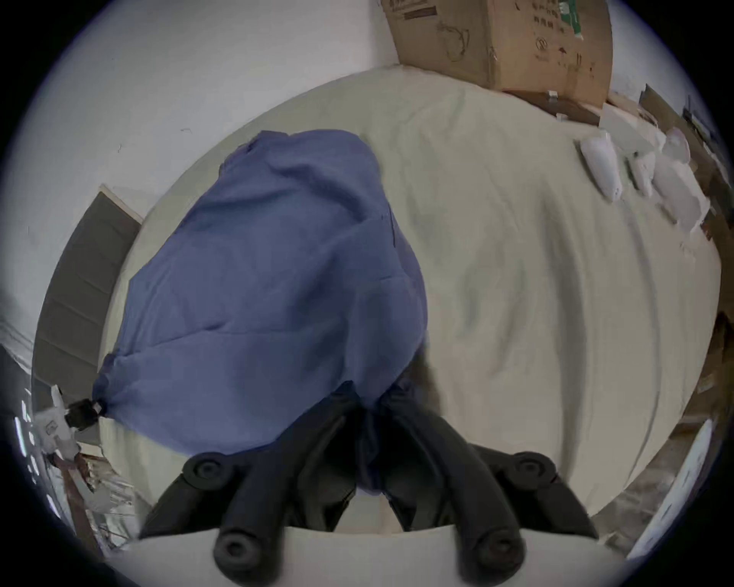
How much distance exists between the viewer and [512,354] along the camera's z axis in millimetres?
115

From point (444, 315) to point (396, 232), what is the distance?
0.255 feet

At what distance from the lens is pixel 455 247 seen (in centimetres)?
15.3

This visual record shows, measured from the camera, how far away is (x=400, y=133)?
0.238 meters

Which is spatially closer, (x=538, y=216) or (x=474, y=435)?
(x=474, y=435)

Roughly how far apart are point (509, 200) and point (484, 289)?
97 mm

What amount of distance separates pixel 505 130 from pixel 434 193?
0.596 feet

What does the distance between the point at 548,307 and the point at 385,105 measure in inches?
16.08

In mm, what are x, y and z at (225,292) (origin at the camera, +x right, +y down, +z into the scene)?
(-149, -1, 199)

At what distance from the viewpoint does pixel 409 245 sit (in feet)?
0.538

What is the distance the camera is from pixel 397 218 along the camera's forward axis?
178 mm

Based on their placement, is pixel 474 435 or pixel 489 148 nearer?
pixel 474 435

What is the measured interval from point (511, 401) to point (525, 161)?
24.1 cm

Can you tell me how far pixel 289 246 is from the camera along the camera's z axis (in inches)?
7.72

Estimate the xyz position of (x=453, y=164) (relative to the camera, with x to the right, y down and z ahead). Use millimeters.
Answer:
(91, -136, 190)

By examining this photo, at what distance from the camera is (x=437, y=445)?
2.17 inches

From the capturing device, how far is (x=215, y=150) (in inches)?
23.00

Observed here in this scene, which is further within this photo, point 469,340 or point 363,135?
point 363,135

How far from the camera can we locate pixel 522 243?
0.139 metres

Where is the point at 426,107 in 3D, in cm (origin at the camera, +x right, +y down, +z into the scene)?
(9.7, -30.7, 26.3)

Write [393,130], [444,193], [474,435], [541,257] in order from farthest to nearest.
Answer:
[393,130] > [444,193] > [541,257] > [474,435]

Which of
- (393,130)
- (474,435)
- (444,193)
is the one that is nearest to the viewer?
(474,435)
